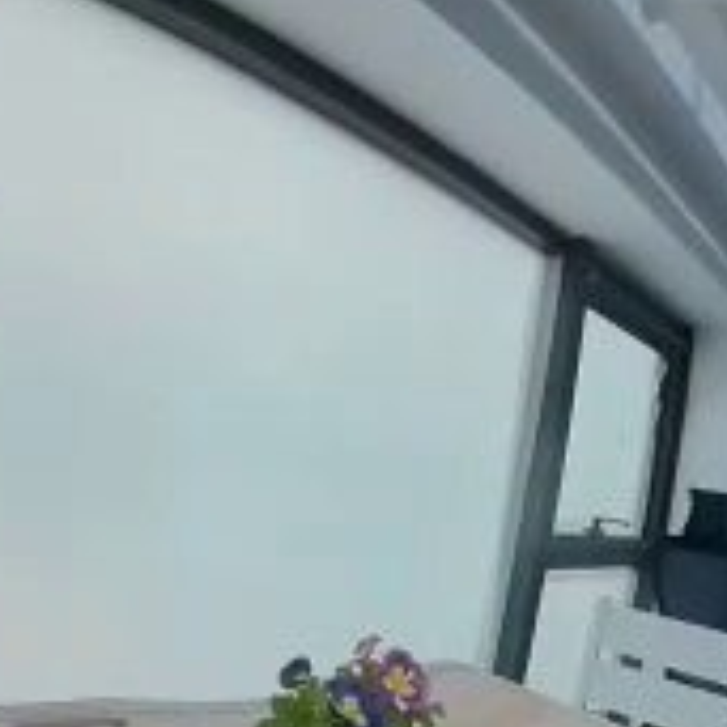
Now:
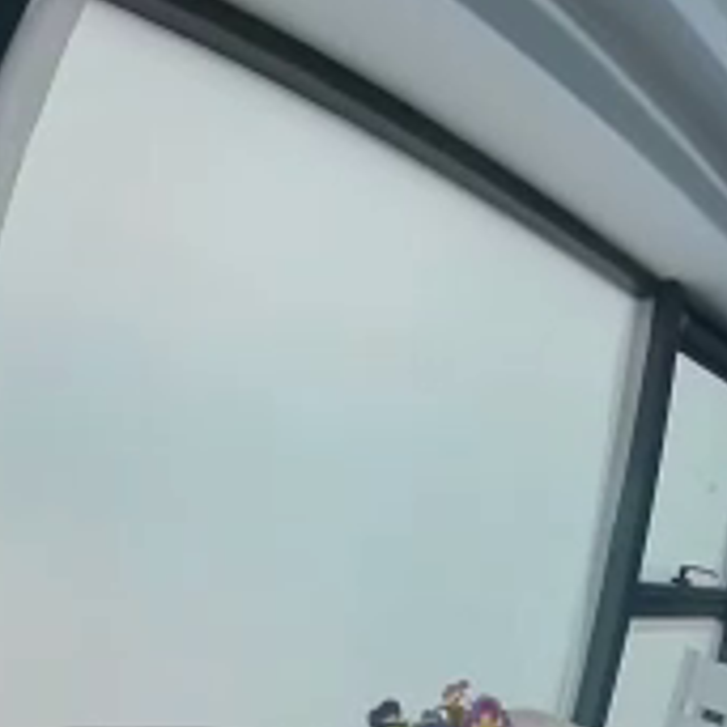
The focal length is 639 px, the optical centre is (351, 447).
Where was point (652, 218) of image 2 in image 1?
[559, 175]
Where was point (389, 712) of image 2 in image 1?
[299, 669]
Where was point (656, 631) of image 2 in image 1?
[571, 580]
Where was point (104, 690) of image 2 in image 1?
[21, 666]
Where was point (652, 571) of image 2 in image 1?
[566, 523]
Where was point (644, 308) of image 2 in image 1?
[553, 264]
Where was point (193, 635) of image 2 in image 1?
[108, 605]
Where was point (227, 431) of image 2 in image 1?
[133, 396]
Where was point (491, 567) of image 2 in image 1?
[406, 524]
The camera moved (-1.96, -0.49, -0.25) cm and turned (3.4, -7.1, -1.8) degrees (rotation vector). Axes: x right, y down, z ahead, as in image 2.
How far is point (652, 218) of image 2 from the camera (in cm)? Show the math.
In image 1: (559, 175)
Lens distortion: too large to triangulate
Estimated depth ≈ 132.7 cm
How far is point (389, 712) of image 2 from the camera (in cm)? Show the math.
In image 1: (299, 669)
Lens distortion: too large to triangulate
Estimated depth ≈ 52.0 cm
